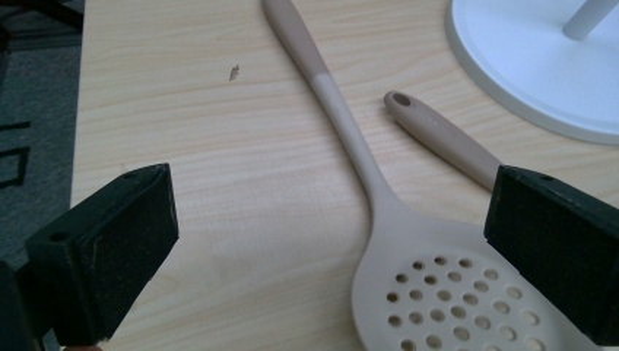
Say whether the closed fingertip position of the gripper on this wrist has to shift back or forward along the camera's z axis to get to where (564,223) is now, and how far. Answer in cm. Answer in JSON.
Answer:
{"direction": "back", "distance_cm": 4.1}

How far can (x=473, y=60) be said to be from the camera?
24.8cm

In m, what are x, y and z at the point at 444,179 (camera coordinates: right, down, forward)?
(0.090, 0.002, 0.211)

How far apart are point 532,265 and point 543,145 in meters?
0.192

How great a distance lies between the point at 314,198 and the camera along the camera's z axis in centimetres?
20.0

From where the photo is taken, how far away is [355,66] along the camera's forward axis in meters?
0.251

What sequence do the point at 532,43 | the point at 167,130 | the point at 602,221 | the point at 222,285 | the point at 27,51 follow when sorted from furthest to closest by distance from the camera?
the point at 27,51, the point at 532,43, the point at 167,130, the point at 222,285, the point at 602,221

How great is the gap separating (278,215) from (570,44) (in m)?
0.281

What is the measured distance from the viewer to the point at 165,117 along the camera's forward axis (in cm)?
21.9

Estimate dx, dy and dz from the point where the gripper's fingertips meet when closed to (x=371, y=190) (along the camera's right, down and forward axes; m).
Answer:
(0.028, 0.007, 0.081)

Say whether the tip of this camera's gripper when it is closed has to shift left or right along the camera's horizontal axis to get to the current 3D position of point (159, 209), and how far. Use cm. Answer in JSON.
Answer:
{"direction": "left", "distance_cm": 4.9}

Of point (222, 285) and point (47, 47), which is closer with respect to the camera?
point (222, 285)

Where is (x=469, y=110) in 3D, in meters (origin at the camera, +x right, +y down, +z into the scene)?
(0.121, -0.049, 0.239)

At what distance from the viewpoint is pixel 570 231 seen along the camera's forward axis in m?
0.069

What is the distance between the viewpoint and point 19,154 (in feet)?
2.838

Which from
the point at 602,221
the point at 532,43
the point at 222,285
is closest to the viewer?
the point at 602,221

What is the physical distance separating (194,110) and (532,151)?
0.794ft

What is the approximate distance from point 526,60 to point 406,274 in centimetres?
20.5

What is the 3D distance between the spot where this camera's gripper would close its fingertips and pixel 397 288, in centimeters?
8.8

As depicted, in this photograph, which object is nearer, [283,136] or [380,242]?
[380,242]

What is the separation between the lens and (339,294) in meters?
0.175

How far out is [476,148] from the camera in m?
0.207

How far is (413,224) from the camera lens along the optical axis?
187 millimetres

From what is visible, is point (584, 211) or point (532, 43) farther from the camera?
point (532, 43)

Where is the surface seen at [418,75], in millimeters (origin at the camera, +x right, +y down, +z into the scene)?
(86, -80, 251)

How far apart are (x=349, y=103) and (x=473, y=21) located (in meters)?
0.140
